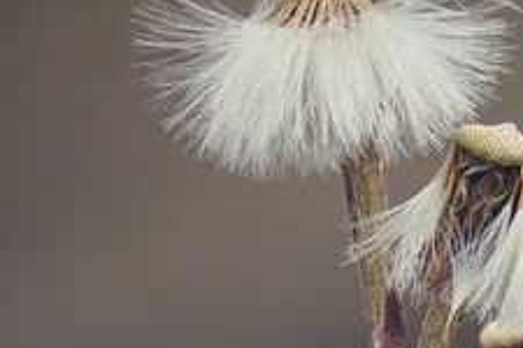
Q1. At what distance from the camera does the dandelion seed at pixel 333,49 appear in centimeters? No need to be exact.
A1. 26cm.

